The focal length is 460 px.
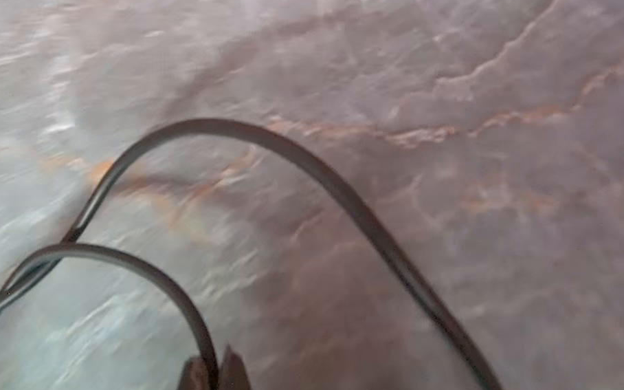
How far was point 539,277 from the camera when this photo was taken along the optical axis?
0.406ft

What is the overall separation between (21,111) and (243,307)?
8.5cm

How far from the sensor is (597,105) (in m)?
0.125

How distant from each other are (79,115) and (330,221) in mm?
77

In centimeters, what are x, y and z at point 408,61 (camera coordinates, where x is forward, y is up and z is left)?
(12.5, 3.3, -2.4)

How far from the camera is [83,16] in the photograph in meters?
0.126

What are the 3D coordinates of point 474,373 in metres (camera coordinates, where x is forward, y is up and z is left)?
(0.123, -0.036, -0.034)

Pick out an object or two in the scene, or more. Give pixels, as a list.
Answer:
- cable [124,256]

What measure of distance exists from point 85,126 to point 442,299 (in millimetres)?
102

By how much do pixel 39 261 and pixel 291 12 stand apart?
9.7cm

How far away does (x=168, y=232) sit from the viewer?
4.85 inches

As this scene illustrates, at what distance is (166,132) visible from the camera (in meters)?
0.124

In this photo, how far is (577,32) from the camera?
0.413 feet

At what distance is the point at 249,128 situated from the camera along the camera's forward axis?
12.4cm

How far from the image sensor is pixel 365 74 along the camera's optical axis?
0.125m
